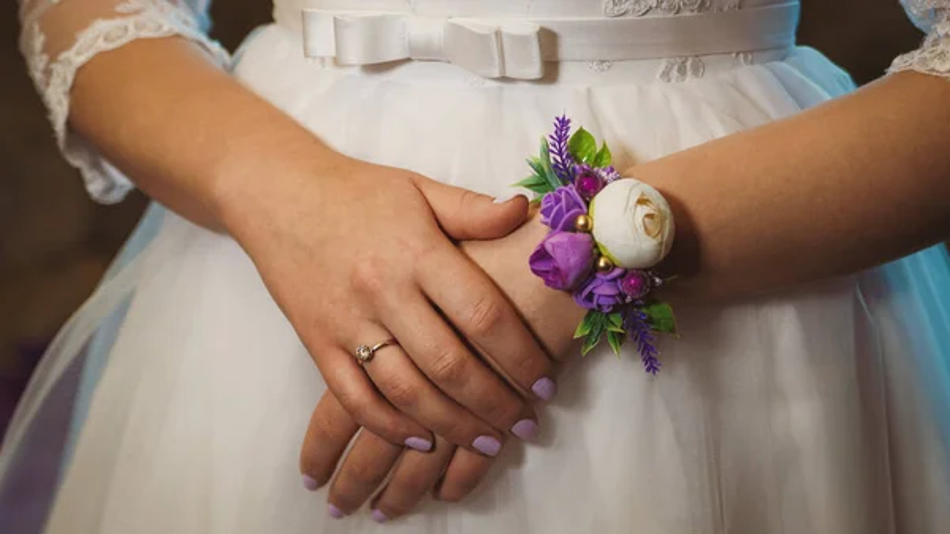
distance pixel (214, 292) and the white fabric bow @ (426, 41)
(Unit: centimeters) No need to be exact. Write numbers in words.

eighteen centimetres

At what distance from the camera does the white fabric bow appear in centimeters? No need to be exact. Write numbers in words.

sixty-eight centimetres

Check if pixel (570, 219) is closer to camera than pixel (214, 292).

yes

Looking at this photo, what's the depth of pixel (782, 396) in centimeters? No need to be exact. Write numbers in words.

sixty-six centimetres

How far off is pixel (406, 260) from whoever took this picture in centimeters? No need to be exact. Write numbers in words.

sixty-one centimetres

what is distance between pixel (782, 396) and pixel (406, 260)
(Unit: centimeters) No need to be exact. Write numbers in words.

twenty-one centimetres

